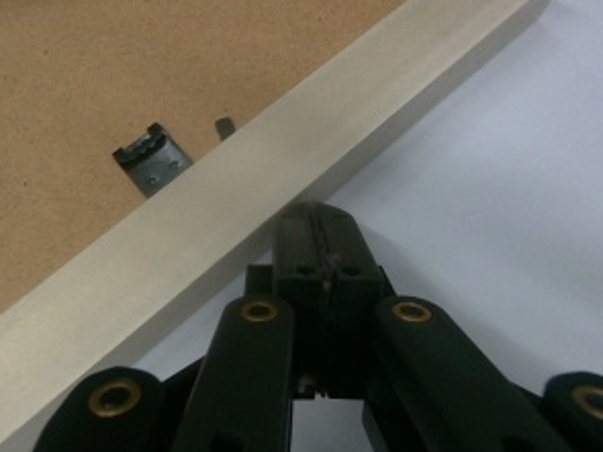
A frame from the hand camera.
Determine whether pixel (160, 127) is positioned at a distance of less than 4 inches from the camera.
No.
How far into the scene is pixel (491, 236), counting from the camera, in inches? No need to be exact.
5
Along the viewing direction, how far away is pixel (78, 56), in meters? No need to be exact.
0.15
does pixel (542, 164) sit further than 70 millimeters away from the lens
Yes.
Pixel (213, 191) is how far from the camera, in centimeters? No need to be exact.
10
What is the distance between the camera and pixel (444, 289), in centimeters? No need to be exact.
11
